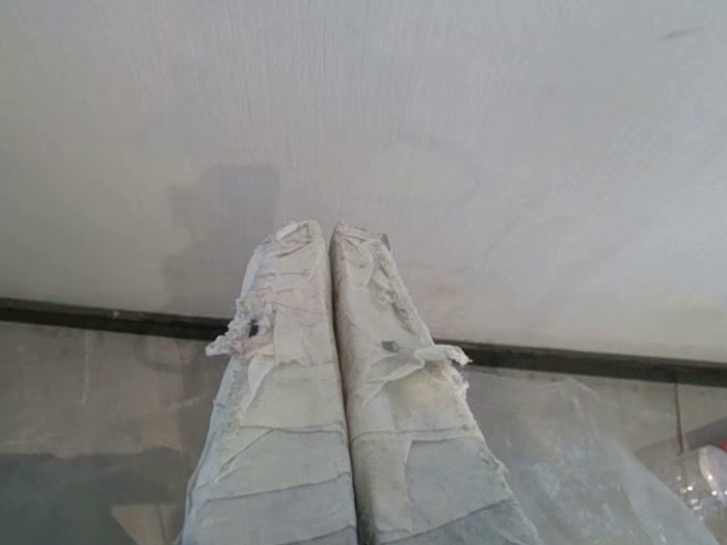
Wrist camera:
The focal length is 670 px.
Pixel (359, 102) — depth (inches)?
14.2 inches, roughly.
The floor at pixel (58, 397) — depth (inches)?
26.5 inches, roughly.
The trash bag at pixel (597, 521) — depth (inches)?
26.3 inches, roughly.
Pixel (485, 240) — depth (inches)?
19.5 inches, roughly.
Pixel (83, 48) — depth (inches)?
12.8 inches, roughly.
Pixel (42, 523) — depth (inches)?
24.6 inches, roughly.
